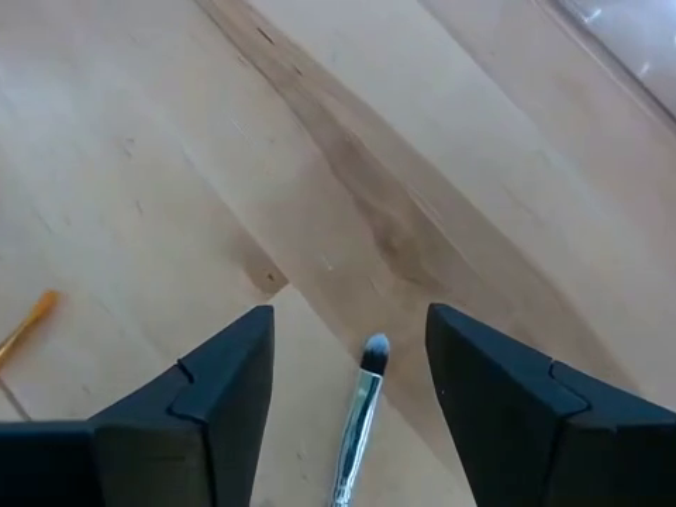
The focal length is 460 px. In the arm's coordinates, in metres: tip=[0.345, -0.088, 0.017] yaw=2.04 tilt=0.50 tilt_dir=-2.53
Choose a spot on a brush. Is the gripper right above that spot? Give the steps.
Brush: pixel (373, 359)
Where the gripper would land: (360, 323)
Error right in the picture ≈ 0.004 m
Error up in the picture ≈ -0.010 m
Picture right, in the arm's axes = (cos(yaw), sin(yaw)) = (cos(2.04), sin(2.04)) = (-0.452, 0.892)
Picture up, in the arm's axes = (-sin(yaw), cos(yaw)) = (-0.892, -0.452)
Move = error right × picture right + error up × picture up = 0.004 × (-0.452, 0.892) + (-0.010) × (-0.892, -0.452) = (0.007, 0.008) m
Target = tip + move = (0.345, -0.088) + (0.007, 0.008) = (0.352, -0.080) m
Length of the move = √(0.007² + 0.008²) = 0.011 m
Lined up (within 0.02 m)? 0.011 < 0.02, so yes
